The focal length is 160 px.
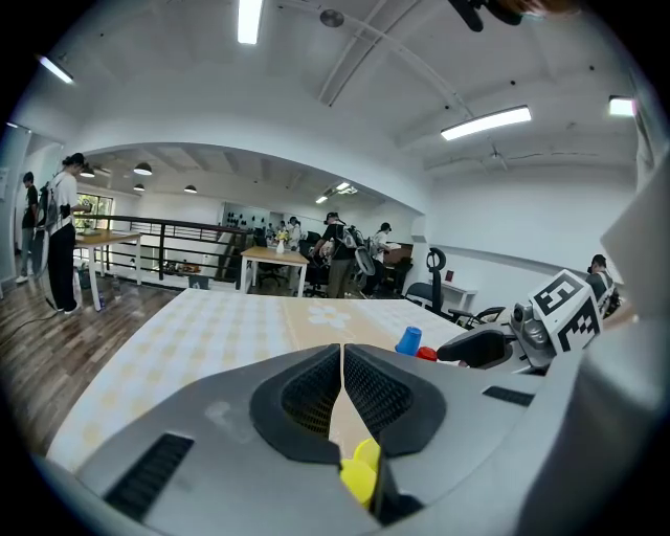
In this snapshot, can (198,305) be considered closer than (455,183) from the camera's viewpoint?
Yes

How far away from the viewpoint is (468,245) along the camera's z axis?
237.3 centimetres

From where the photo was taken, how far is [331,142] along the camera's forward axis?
2.08 m

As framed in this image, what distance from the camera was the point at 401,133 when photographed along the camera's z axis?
2.27m

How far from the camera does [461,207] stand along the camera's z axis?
2515 mm

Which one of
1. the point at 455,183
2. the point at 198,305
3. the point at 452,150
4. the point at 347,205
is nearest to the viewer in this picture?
the point at 198,305

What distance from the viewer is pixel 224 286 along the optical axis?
1961 mm

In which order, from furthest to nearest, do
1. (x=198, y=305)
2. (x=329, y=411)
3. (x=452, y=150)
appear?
(x=452, y=150)
(x=198, y=305)
(x=329, y=411)

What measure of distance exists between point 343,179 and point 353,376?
271.5 centimetres

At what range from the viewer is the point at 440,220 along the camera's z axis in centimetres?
289.7

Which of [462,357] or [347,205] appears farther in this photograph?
[347,205]

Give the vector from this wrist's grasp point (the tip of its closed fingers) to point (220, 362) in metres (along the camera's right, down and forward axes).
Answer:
(-0.248, 0.139, 0.139)

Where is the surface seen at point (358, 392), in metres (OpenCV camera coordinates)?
(0.012, 0.075, 0.081)

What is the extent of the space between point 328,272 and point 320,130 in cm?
224.3

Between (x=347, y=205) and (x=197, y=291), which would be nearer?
(x=197, y=291)

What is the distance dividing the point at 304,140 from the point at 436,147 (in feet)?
7.85

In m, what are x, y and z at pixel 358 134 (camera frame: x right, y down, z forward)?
(0.339, -2.273, 2.196)

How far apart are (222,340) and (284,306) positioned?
0.920 ft

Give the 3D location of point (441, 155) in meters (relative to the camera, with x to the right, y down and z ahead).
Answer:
(2.034, -2.242, 2.406)

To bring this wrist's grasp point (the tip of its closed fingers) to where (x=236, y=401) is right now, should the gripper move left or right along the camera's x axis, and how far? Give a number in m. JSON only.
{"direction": "left", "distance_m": 0.046}

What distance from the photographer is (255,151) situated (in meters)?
1.73

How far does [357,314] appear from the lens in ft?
2.12

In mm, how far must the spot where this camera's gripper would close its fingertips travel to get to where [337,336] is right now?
381

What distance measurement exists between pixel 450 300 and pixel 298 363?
3308mm

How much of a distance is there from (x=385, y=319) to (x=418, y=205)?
3145 mm

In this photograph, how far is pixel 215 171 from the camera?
3.62 meters

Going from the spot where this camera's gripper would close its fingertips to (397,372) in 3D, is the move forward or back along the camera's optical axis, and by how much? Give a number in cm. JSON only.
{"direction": "back", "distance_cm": 4.5}
